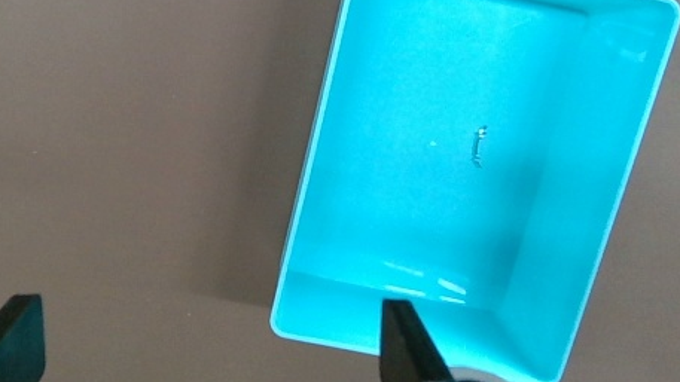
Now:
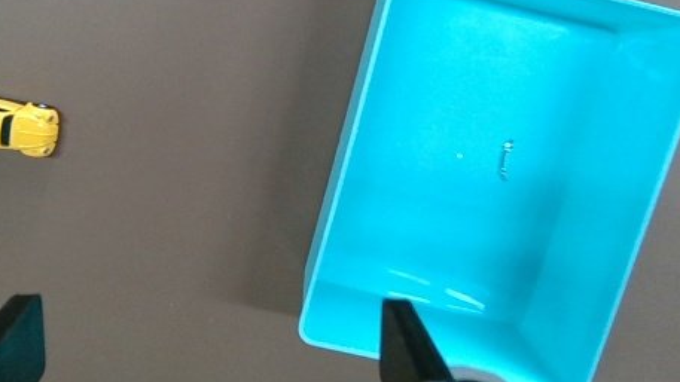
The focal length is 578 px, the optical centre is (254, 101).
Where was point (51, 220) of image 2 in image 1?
[24, 218]
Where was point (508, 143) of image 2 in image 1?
[481, 129]
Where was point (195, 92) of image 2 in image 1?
[164, 86]
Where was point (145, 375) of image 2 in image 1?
[123, 370]
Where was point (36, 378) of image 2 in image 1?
on the gripper
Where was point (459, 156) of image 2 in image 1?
[432, 144]
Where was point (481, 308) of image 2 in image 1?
[463, 296]
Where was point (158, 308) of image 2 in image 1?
[134, 303]
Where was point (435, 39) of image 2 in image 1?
[404, 26]
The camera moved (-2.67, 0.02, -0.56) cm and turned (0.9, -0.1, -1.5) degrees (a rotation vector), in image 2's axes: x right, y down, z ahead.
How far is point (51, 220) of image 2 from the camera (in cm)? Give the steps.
In image 1: (24, 218)
Lens distortion: small
Without the rotation = (24, 218) rotated by (-0.9, 0.1, 1.5) degrees = (21, 221)
Parallax in x = 21 - 51 = -30 px
Pixels from centre = 21 - 254 = -233 px
Depth = (focal length · move right - pixels from centre · move ahead) / parallax = (578 · (-2.67) - (-233) · (-0.56)) / (-30) = (-1543.26 - 130.48) / (-30) = -1673.74 / (-30) = 55.8 cm
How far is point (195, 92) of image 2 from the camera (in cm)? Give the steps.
In image 1: (164, 86)
Lens distortion: small
Without the rotation = (164, 86) rotated by (-0.9, 0.1, 1.5) degrees = (165, 93)
Parallax in x = 165 - 195 = -30 px
Pixels from centre = 165 - 254 = -89 px
Depth = (focal length · move right - pixels from centre · move ahead) / parallax = (578 · (-2.67) - (-89) · (-0.56)) / (-30) = (-1543.26 - 49.84) / (-30) = -1593.1 / (-30) = 53.1 cm
